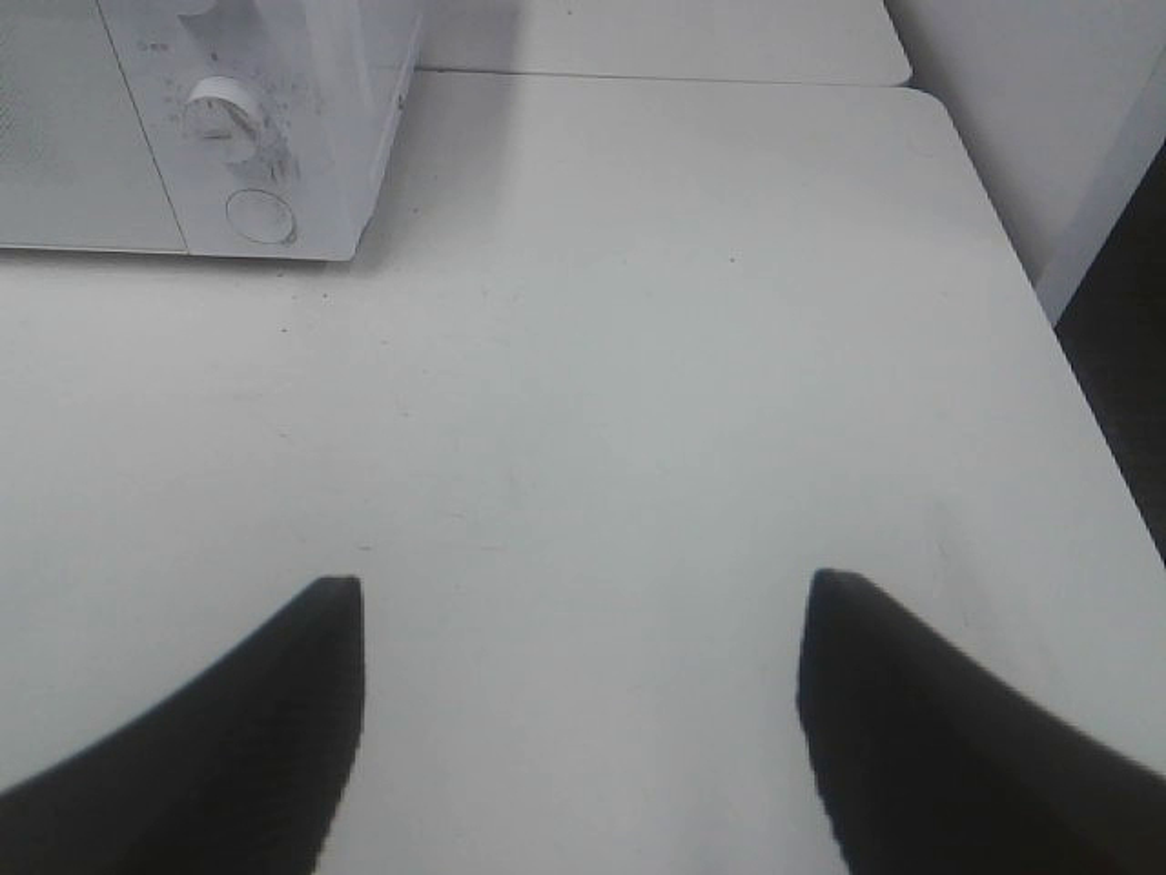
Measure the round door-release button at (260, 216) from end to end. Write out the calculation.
Actual size ≈ 3.5 cm
Edges: (228, 216), (294, 216)
Apparent size = 294 − 228 = 66 px
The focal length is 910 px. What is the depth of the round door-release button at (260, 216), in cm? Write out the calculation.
Depth = focal length × actual size ÷ apparent size = 910 × 3.5 ÷ 66 = 48.3 cm
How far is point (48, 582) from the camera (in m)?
0.40
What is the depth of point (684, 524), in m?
0.42
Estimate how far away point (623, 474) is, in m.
0.44
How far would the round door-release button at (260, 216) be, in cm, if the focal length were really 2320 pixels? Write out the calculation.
Depth = focal length × actual size ÷ apparent size = 2320 × 3.5 ÷ 66 = 123.0 cm
